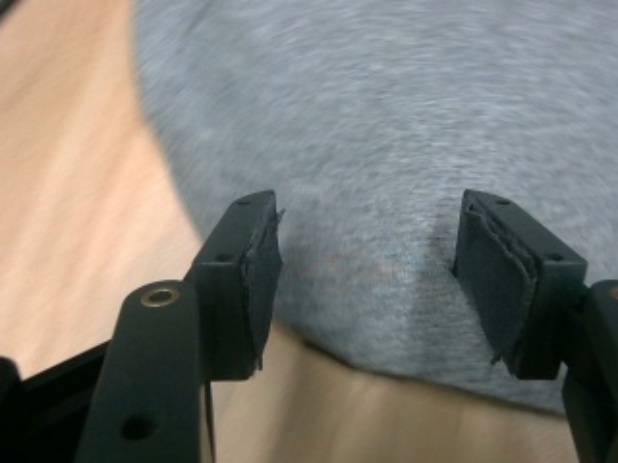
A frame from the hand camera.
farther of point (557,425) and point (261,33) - point (261,33)
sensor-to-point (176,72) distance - 13.0 cm
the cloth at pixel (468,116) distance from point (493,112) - 0.8 cm
